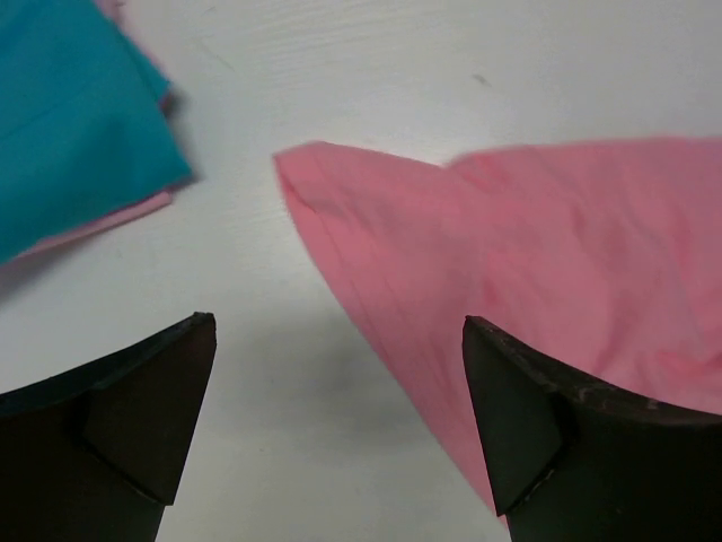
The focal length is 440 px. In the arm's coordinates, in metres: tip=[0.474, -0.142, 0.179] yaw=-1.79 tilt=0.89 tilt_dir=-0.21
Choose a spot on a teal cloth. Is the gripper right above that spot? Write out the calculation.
Teal cloth: at (88, 147)
Spot straight below the gripper: (349, 299)
Offset right in the image ≈ -0.156 m
Offset up in the image ≈ 0.093 m
Image right, in the arm's axes = (cos(yaw), sin(yaw)) = (cos(-1.79), sin(-1.79)) = (-0.217, -0.976)
Image up, in the arm's axes = (-sin(yaw), cos(yaw)) = (0.976, -0.217)
Move = offset right × image right + offset up × image up = -0.156 × (-0.217, -0.976) + 0.093 × (0.976, -0.217) = (0.125, 0.132) m
Goal = tip + move = (0.474, -0.142) + (0.125, 0.132) = (0.599, -0.010) m
Distance to move = √(0.125² + 0.132²) = 0.182 m
Lined up (within 0.02 m)? 0.182 ≥ 0.02, so no
